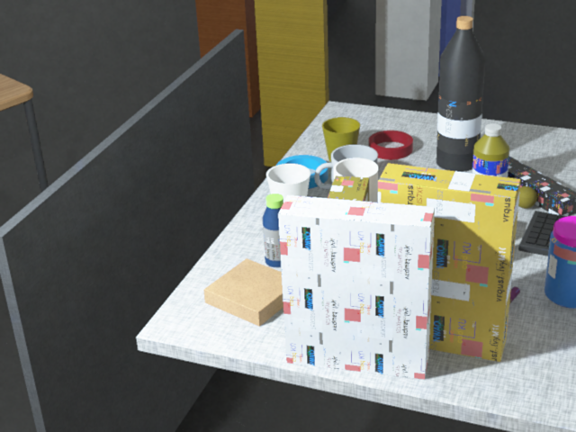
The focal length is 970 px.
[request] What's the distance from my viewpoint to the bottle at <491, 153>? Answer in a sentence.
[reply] The picture puts the bottle at <491, 153> at a depth of 184 cm.
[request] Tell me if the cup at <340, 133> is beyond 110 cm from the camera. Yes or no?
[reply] yes
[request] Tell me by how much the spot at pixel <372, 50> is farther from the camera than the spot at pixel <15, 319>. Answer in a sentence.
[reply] The camera's distance to the spot at pixel <372, 50> is greater than its distance to the spot at pixel <15, 319> by 273 cm.
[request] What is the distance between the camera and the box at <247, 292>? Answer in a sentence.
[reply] From the viewpoint of this photo, the box at <247, 292> is 160 cm away.
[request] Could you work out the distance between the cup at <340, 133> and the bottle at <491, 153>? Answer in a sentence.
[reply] The segment joining the cup at <340, 133> and the bottle at <491, 153> has a length of 32 cm.
